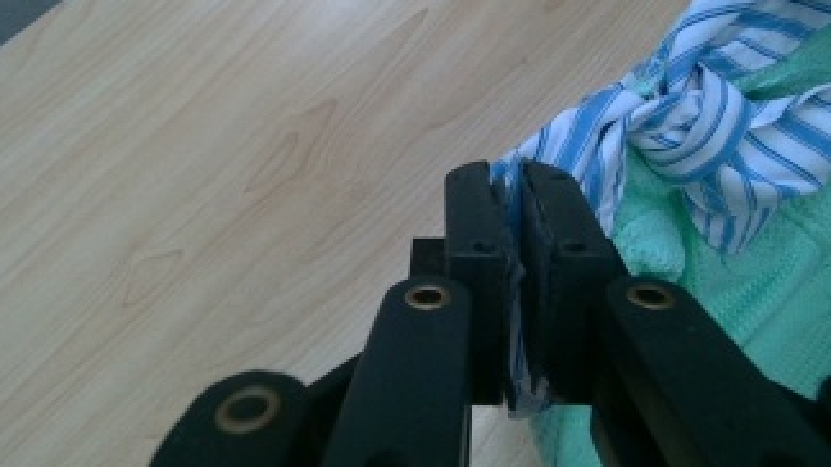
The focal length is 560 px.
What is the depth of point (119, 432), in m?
0.213
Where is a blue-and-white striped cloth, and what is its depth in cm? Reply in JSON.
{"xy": [747, 152], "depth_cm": 11.5}
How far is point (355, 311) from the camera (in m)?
0.226
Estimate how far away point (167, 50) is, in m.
0.302
